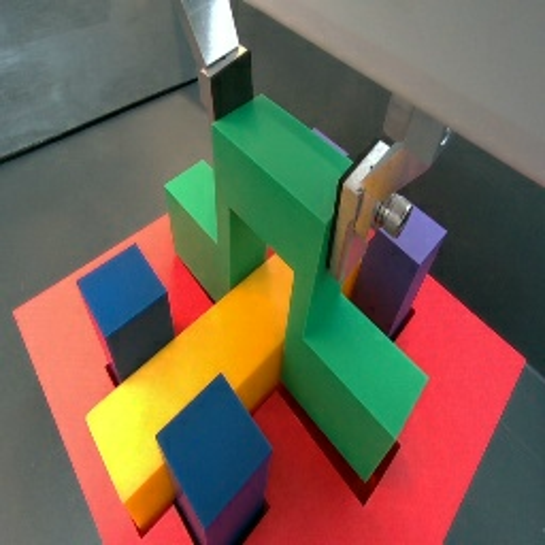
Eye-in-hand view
[INFO] the point at (267, 403) camera depth: 18 centimeters
[INFO] the point at (156, 494) camera depth: 15 centimeters
[INFO] the point at (492, 241) camera depth: 27 centimeters
[INFO] the point at (133, 250) camera depth: 16 centimeters
[INFO] the point at (358, 420) camera depth: 14 centimeters
